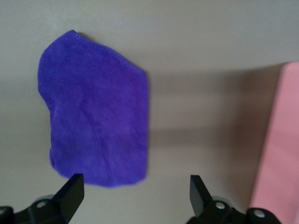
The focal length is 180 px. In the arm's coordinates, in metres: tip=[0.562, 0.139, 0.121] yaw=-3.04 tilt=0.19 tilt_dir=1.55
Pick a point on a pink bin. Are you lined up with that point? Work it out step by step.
Pink bin: at (280, 149)
Going straight down, the gripper lands at: (144, 127)
Error right in the image ≈ 0.224 m
Error up in the image ≈ -0.043 m
Image right, in the arm's axes = (cos(yaw), sin(yaw)) = (cos(-3.04), sin(-3.04)) = (-0.995, -0.101)
Image up, in the arm's axes = (-sin(yaw), cos(yaw)) = (0.101, -0.995)
Move = error right * image right + error up * image up = 0.224 * (-0.995, -0.101) + (-0.043) * (0.101, -0.995) = (-0.227, 0.020) m
Goal = tip + move = (0.562, 0.139) + (-0.227, 0.020) = (0.335, 0.159) m
Distance to move = sqrt((-0.227)^2 + 0.020^2) = 0.228 m
Lined up (within 0.02 m)? 0.228 >= 0.02, so no
